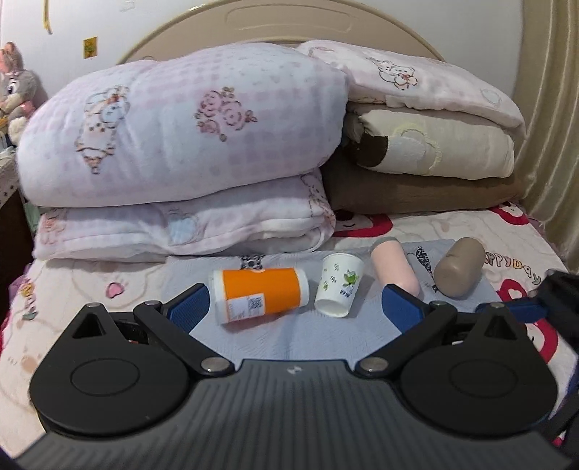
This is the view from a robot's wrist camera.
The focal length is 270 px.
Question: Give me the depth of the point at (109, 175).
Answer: The depth is 34.9 centimetres.

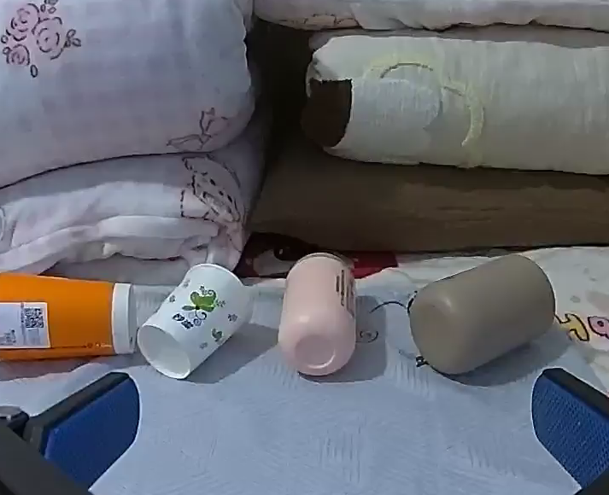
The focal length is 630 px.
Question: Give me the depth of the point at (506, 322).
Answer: The depth is 47.7 centimetres.

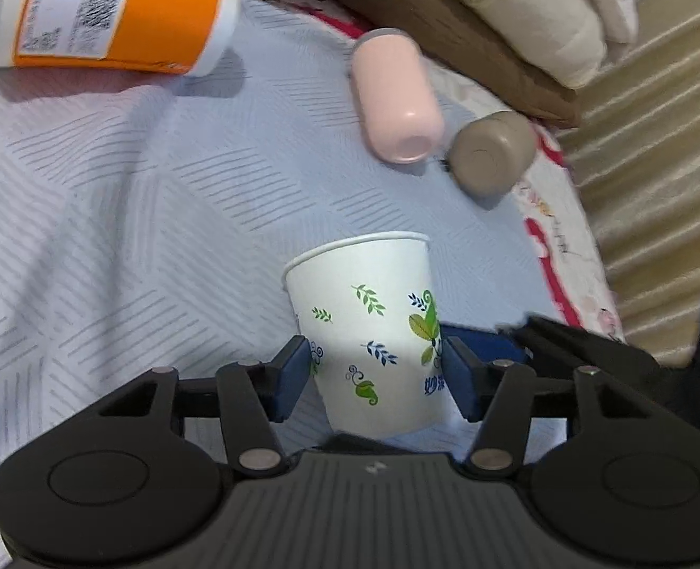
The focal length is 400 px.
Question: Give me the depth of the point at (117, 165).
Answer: The depth is 16.2 centimetres.

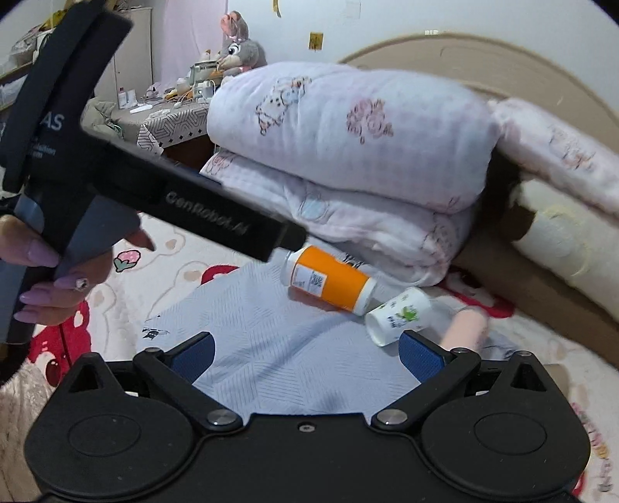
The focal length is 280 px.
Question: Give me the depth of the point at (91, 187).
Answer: The depth is 9.3 centimetres.

